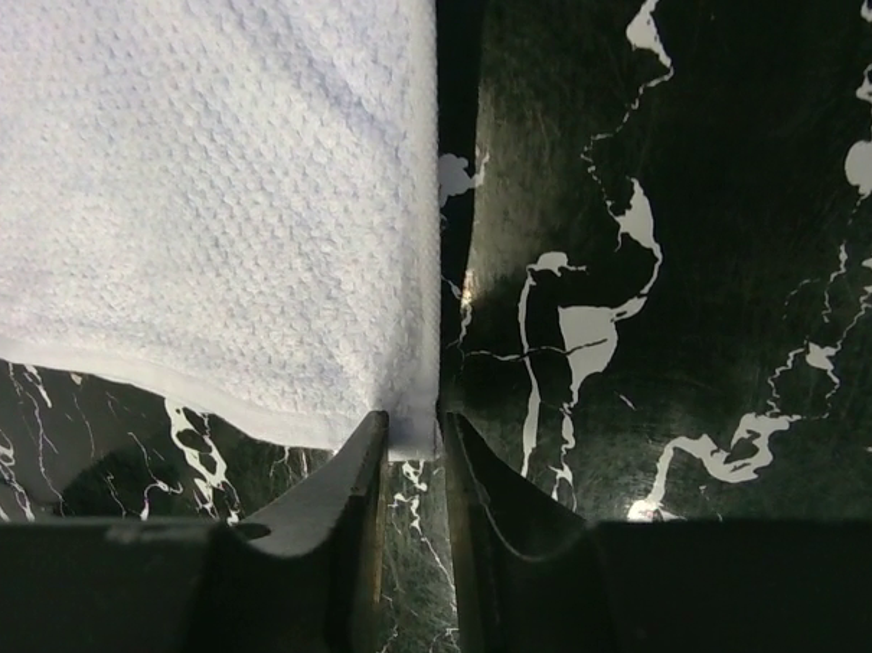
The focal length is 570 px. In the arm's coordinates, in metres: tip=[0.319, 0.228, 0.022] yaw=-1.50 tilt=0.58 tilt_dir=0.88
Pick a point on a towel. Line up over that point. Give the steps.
Towel: pixel (196, 188)
Where the gripper would land: (421, 419)
Error right in the image ≈ -0.064 m
Error up in the image ≈ 0.057 m
Image right, in the arm's axes = (cos(yaw), sin(yaw)) = (cos(-1.50), sin(-1.50)) = (0.071, -0.997)
Image up, in the arm's axes = (-sin(yaw), cos(yaw)) = (0.997, 0.071)
Move = error right × image right + error up × image up = -0.064 × (0.071, -0.997) + 0.057 × (0.997, 0.071) = (0.052, 0.068) m
Target = tip + move = (0.319, 0.228) + (0.052, 0.068) = (0.371, 0.296) m
Distance to move = √(0.052² + 0.068²) = 0.086 m
Lined up to begin with (within 0.02 m)? 0.086 ≥ 0.02, so no
